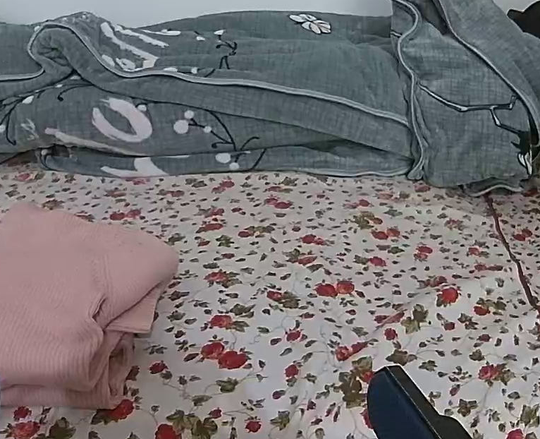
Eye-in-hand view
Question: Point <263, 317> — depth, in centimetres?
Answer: It's roughly 39 centimeters from the lens.

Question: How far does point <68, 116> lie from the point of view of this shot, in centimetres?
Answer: The depth is 61 centimeters.

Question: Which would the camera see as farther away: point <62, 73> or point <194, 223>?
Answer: The more distant is point <62, 73>.

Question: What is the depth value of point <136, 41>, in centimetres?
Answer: 74 centimeters from the camera.

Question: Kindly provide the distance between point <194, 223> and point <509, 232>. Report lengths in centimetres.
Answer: That's roughly 46 centimeters.

